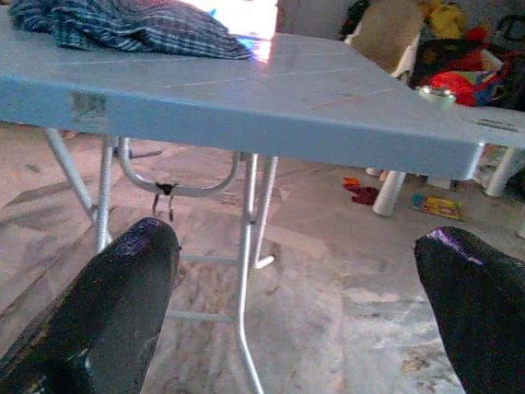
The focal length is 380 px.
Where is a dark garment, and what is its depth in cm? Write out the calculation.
Position in the image: (170, 27)
Edge pixels: (11, 17), (227, 31)
Span in pixels = √((227 - 11)² + (31 - 17)²) = 216 px
Actual span ≈ 29.4 cm
Distance from the camera = focal length · actual span / span in pixels = 380 · 29.4 / 216 = 51.7 cm
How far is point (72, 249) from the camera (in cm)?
122.4
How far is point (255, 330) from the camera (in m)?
1.016
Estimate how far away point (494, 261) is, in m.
0.076
